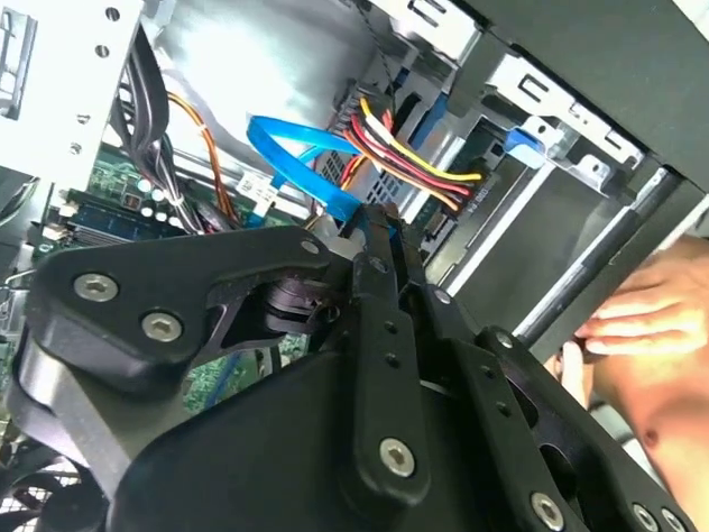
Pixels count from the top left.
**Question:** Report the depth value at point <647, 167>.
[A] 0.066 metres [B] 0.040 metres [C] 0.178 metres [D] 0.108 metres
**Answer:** C

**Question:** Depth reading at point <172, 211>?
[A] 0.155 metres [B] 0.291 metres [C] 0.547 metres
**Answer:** B

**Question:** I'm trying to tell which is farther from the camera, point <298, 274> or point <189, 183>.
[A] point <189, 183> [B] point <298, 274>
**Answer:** A

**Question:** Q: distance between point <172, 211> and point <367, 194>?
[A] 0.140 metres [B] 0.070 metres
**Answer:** A

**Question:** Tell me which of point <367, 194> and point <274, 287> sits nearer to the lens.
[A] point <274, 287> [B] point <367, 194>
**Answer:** A

